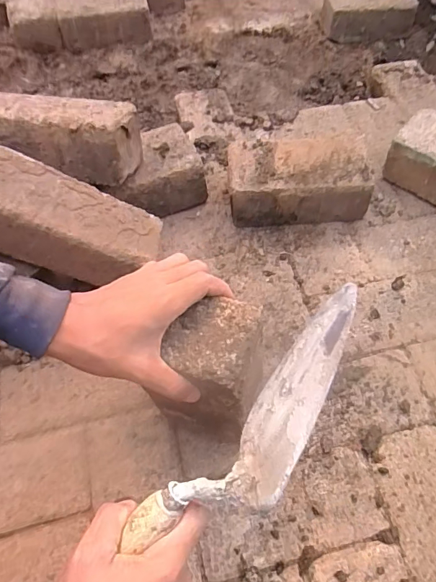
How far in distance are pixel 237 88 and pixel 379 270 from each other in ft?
2.146

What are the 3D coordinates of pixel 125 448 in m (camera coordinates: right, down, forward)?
(-0.109, 0.189, 0.504)

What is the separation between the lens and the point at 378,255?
65.2 centimetres

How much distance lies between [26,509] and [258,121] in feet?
2.416

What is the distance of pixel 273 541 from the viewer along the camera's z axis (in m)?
0.440

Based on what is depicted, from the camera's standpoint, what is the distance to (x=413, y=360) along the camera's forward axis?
0.551 meters

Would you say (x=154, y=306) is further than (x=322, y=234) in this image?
No

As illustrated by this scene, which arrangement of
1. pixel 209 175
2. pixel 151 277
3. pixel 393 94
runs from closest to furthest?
pixel 151 277
pixel 209 175
pixel 393 94

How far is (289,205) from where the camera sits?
0.657m

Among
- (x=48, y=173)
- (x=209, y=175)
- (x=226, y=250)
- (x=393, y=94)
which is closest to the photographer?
(x=48, y=173)

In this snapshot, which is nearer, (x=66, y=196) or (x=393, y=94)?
(x=66, y=196)

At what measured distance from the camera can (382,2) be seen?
112.4 centimetres

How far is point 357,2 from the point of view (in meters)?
1.132

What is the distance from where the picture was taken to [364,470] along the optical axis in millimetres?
476

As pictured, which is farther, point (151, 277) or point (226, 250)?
point (226, 250)

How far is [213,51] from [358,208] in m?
0.711

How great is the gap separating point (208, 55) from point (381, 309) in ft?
2.812

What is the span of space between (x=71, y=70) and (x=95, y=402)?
34.50 inches

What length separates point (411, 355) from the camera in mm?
555

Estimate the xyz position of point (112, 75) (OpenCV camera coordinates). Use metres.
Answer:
(-0.243, -0.500, 1.102)

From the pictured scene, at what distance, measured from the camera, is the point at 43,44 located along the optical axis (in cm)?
115.6

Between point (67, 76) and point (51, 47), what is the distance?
119mm

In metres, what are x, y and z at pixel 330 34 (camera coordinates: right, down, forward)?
(0.294, -0.652, 1.167)
